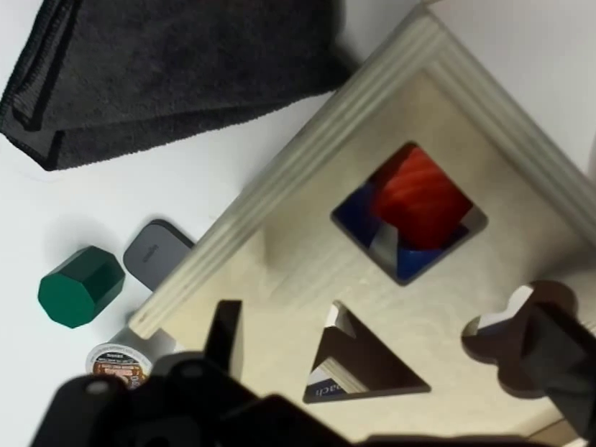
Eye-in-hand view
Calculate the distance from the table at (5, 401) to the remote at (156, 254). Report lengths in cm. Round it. 22
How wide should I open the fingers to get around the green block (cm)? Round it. 4
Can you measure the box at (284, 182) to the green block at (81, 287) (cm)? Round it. 21
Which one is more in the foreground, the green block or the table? green block
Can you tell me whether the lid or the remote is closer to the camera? lid
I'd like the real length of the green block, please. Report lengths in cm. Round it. 5
